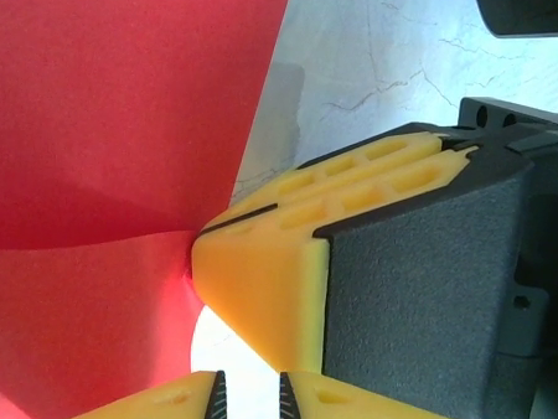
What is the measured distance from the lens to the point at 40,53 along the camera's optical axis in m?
0.076

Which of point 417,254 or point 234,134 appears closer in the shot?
point 417,254

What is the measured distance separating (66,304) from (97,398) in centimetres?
2.9

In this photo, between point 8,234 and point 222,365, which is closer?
point 8,234

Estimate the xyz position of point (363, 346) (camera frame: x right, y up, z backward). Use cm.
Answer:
(1.6, -2.6, -9.4)

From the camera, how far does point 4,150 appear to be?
7.6cm

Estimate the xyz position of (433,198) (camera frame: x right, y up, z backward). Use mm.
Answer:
(27, 2, -87)

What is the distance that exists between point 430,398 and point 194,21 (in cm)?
9.0

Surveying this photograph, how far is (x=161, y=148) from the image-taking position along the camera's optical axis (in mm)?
102

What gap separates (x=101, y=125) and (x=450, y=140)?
2.96 inches

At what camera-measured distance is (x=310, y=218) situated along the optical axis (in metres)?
0.105

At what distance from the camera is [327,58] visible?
0.141 metres

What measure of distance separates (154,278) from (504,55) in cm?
24.6

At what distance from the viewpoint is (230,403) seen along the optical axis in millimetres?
159

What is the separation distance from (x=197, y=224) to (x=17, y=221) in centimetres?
4.5

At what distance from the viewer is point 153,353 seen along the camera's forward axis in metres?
0.120

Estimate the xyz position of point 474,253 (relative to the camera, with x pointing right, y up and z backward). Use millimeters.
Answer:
(34, -8, -88)

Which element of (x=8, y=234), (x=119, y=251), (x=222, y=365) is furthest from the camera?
(x=222, y=365)

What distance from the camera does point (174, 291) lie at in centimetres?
11.8

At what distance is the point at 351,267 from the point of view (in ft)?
0.290

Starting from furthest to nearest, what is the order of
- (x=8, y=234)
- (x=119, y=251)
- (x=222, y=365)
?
1. (x=222, y=365)
2. (x=119, y=251)
3. (x=8, y=234)

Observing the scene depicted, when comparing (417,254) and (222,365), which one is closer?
(417,254)
